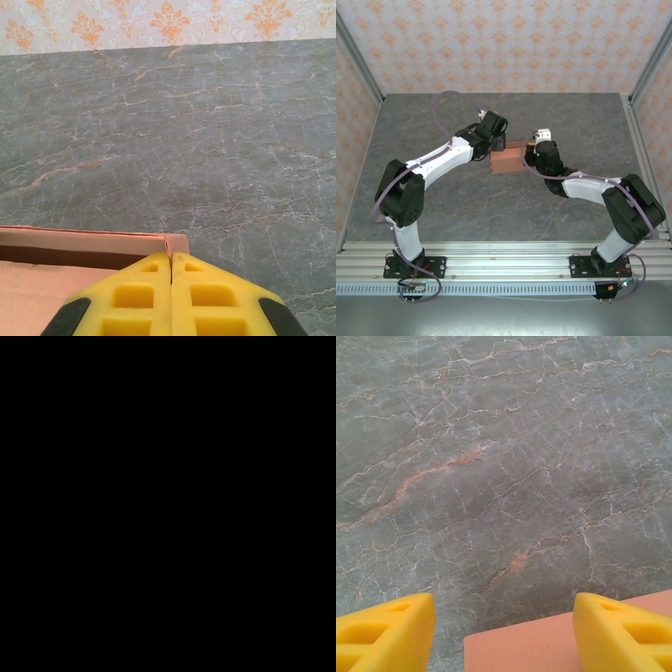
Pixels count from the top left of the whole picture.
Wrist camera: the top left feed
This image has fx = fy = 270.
<question>To get my fingers lined up with the paper box at 52,241, which way and how far do I move sideways?</question>
<answer>left by 0.055 metres</answer>
<question>Suppose you drive the end effector forward by 0.04 metres. Would you still come up short of the paper box at 52,241?</question>
<answer>no</answer>
